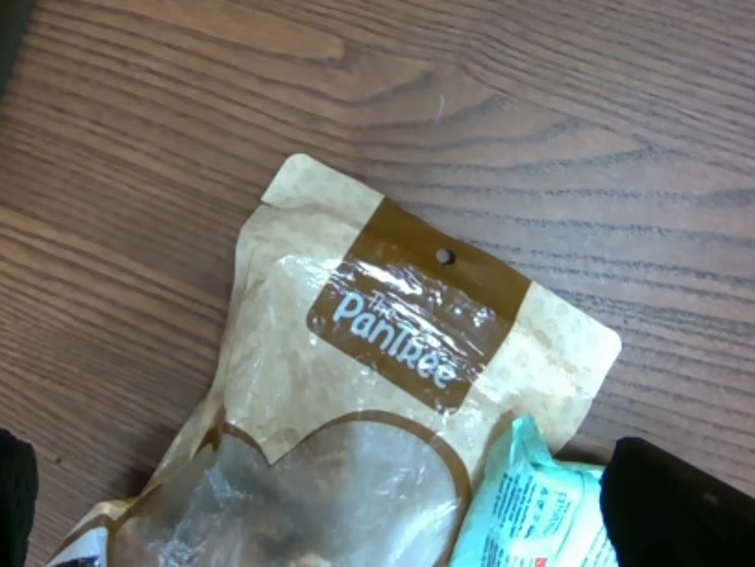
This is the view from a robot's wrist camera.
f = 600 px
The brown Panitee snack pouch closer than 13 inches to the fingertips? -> yes
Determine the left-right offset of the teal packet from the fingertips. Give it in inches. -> right: 3 inches
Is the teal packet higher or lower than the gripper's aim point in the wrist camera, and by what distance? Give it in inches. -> down: 4 inches
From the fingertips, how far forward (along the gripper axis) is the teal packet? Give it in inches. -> around 3 inches
